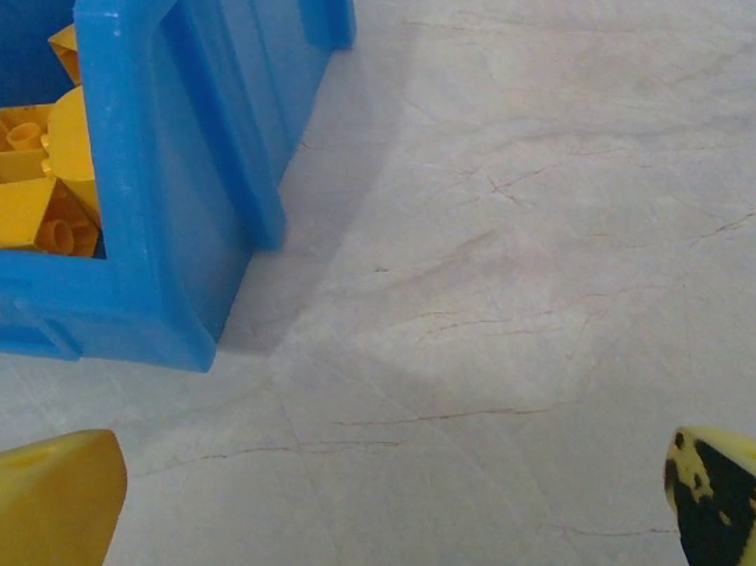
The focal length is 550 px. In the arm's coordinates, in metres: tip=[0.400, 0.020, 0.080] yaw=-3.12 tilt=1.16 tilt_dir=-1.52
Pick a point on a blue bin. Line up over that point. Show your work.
Blue bin: at (211, 18)
Where the gripper would land: (410, 547)
Offset right in the picture ~ -0.045 m
Offset up in the picture ~ 0.103 m
Picture right, in the arm's axes = (cos(yaw), sin(yaw)) = (cos(-3.12), sin(-3.12)) = (-1.000, -0.022)
Picture up, in the arm's axes = (-sin(yaw), cos(yaw)) = (0.022, -1.000)
Move = offset right * picture right + offset up * picture up = -0.045 * (-1.000, -0.022) + 0.103 * (0.022, -1.000) = (0.047, -0.102) m
Target = tip + move = (0.400, 0.020) + (0.047, -0.102) = (0.447, -0.082) m
Length of the move = sqrt(0.047**2 + (-0.102)**2) = 0.112 m
Lined up already (within 0.02 m)? 0.112 >= 0.02, so no
